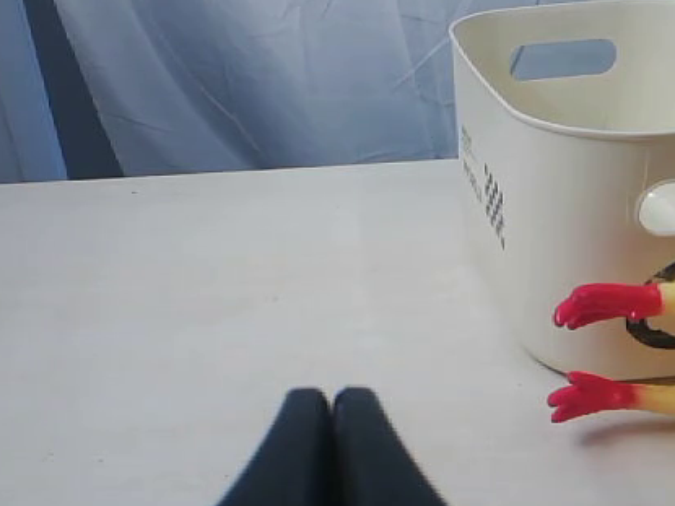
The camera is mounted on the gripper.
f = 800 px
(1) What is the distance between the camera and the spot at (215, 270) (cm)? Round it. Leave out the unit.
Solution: 55
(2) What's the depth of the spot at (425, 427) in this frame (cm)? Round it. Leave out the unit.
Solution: 40
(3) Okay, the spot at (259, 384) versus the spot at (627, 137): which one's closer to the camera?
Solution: spot at (627, 137)
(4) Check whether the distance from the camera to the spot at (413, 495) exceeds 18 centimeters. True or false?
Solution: False.
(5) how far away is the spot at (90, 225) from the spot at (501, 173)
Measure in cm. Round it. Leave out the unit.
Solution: 35
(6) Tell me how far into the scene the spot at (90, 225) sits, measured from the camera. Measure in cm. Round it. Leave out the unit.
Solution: 62
